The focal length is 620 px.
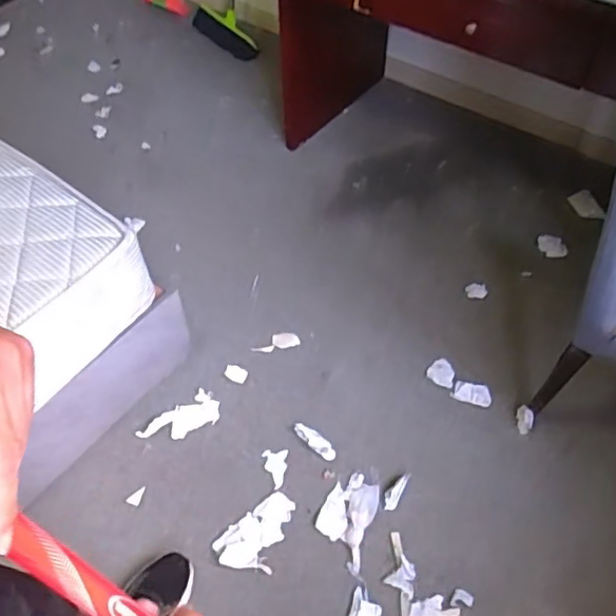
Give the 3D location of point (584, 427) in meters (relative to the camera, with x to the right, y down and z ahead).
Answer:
(0.676, 0.292, 1.511)

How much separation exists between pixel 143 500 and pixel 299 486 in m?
0.34

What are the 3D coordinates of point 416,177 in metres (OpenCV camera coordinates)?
(0.340, -0.410, 1.945)

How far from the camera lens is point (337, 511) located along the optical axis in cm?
133.1

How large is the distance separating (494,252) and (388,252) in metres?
0.31

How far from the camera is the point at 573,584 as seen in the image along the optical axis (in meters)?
1.27

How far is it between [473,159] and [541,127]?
12.88 inches

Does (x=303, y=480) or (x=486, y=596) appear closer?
(x=486, y=596)

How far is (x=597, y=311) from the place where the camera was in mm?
1092

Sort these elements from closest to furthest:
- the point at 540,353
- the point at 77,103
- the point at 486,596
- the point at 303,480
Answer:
the point at 486,596
the point at 303,480
the point at 540,353
the point at 77,103

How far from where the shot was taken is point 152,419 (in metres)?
1.47

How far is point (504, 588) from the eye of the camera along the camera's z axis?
4.090 ft

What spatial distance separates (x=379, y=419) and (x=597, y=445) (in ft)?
1.69

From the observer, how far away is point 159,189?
1.94m

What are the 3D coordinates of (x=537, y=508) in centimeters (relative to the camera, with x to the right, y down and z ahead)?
(50.3, 44.1, 135.6)

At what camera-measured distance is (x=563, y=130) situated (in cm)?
204.0

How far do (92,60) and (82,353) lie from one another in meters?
1.60

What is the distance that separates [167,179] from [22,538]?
1744mm

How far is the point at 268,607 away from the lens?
48.13 inches

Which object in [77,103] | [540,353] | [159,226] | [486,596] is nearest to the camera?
[486,596]

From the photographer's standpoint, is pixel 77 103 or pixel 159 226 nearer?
pixel 159 226

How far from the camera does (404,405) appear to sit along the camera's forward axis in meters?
1.49

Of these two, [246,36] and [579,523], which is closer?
[579,523]
